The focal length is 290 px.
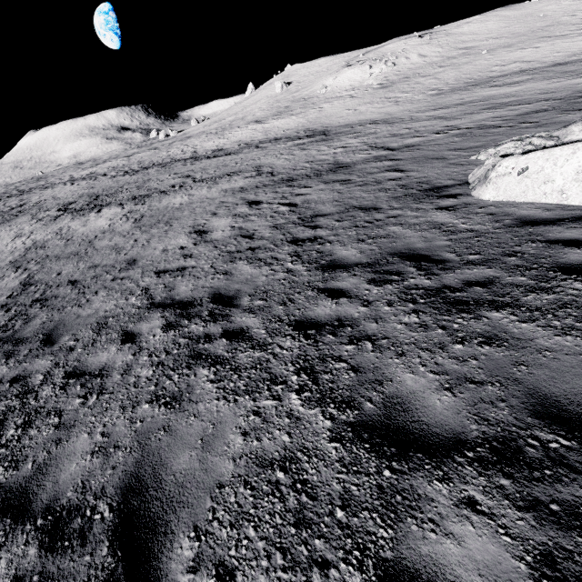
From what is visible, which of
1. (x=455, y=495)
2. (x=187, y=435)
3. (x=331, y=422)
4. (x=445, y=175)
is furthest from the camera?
(x=445, y=175)

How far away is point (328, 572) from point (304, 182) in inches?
560

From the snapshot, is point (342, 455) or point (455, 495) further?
point (342, 455)

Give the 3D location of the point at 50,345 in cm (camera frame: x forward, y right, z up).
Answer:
(629, -520, -117)

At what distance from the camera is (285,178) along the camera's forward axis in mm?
15836

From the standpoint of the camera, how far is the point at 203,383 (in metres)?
4.07

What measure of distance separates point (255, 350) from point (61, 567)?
2.82 meters

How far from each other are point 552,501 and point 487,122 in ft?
66.7

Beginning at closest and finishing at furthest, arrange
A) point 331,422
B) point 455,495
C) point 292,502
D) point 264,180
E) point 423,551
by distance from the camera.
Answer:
point 423,551 → point 455,495 → point 292,502 → point 331,422 → point 264,180

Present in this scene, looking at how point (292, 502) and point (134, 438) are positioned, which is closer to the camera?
point (292, 502)

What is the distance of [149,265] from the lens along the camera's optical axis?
938 centimetres

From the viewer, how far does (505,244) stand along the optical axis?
552 centimetres

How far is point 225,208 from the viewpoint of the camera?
1339cm

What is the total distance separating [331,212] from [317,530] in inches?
353

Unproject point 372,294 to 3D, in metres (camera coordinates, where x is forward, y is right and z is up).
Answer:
(5.06, 1.41, -0.06)

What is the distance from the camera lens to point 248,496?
261 cm

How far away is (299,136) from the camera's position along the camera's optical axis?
29484 millimetres

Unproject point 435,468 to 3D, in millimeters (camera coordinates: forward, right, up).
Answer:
(2443, 1210, -1493)

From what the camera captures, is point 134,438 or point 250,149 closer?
point 134,438

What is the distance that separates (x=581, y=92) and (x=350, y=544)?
88.6 feet

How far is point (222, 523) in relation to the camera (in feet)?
8.11

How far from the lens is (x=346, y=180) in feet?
42.2

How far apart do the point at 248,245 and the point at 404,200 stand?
5.13 metres
